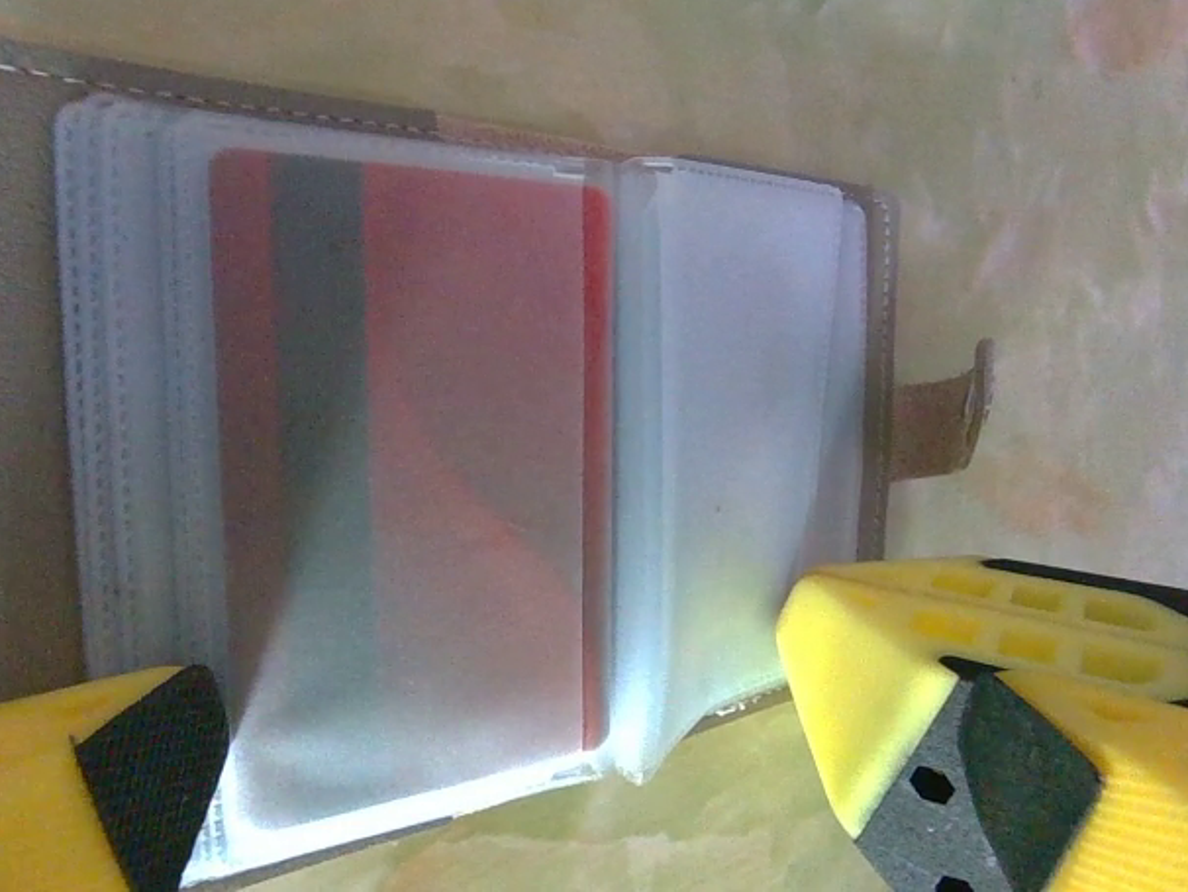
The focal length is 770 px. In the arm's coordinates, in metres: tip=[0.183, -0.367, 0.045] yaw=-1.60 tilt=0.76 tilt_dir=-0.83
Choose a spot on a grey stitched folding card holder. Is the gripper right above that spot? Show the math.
Grey stitched folding card holder: at (459, 432)
Spot straight below the gripper: (514, 623)
Offset right in the image ~ -0.009 m
Offset up in the image ~ 0.028 m
Image right, in the arm's axes = (cos(yaw), sin(yaw)) = (cos(-1.60), sin(-1.60)) = (-0.029, -1.000)
Image up, in the arm's axes = (-sin(yaw), cos(yaw)) = (1.000, -0.029)
Move = offset right * image right + offset up * image up = -0.009 * (-0.029, -1.000) + 0.028 * (1.000, -0.029) = (0.028, 0.008) m
Goal = tip + move = (0.183, -0.367) + (0.028, 0.008) = (0.211, -0.359) m
Distance to move = sqrt(0.028**2 + 0.008**2) = 0.029 m
Lined up (within 0.02 m)? 0.029 >= 0.02, so no
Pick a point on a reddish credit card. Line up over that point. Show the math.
Reddish credit card: at (412, 318)
Spot straight below the gripper: (514, 623)
Offset right in the image ~ -0.016 m
Offset up in the image ~ 0.044 m
Image right, in the arm's axes = (cos(yaw), sin(yaw)) = (cos(-1.60), sin(-1.60)) = (-0.029, -1.000)
Image up, in the arm's axes = (-sin(yaw), cos(yaw)) = (1.000, -0.029)
Move = offset right * image right + offset up * image up = -0.016 * (-0.029, -1.000) + 0.044 * (1.000, -0.029) = (0.044, 0.015) m
Goal = tip + move = (0.183, -0.367) + (0.044, 0.015) = (0.227, -0.352) m
Distance to move = sqrt(0.044**2 + 0.015**2) = 0.046 m
Lined up before moving (within 0.02 m)? 0.046 >= 0.02, so no
